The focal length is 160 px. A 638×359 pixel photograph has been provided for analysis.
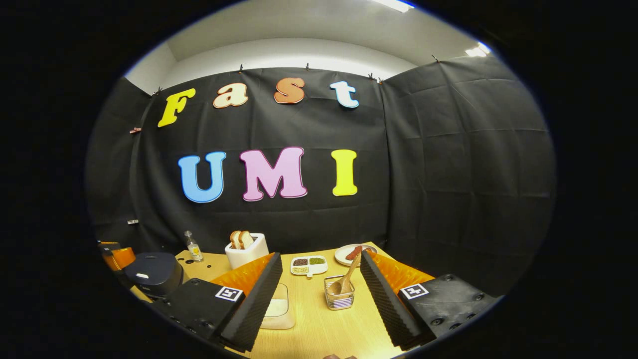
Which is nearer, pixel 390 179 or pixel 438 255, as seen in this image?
pixel 438 255

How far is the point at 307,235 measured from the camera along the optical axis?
0.91m

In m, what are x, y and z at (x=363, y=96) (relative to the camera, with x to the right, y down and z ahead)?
(0.348, -0.794, 1.076)

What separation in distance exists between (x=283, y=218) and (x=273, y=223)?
0.07 meters

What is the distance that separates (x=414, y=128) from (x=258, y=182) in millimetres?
1091

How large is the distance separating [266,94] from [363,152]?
802 mm

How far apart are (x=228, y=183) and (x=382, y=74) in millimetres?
1830

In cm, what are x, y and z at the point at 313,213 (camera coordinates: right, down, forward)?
(-3.7, 19.8, 92.8)

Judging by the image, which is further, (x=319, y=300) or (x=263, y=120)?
(x=263, y=120)

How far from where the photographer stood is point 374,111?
109.5cm

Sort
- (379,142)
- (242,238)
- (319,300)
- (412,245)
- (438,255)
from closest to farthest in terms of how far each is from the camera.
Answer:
(319,300) < (242,238) < (438,255) < (412,245) < (379,142)

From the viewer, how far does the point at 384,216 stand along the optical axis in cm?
106.1

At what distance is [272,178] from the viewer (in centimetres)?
86.8

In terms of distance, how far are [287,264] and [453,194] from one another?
99.5cm

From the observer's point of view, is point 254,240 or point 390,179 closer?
point 254,240

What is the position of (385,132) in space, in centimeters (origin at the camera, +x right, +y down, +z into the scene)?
(50.7, -44.6, 110.4)

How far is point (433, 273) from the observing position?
2.237ft

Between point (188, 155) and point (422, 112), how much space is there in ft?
5.18

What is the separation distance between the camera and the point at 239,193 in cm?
81.7

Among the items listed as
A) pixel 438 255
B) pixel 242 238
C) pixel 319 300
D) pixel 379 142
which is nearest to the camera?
pixel 319 300

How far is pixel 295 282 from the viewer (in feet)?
1.61

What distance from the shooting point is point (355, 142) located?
1.02 m

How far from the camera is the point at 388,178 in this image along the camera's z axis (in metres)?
1.08
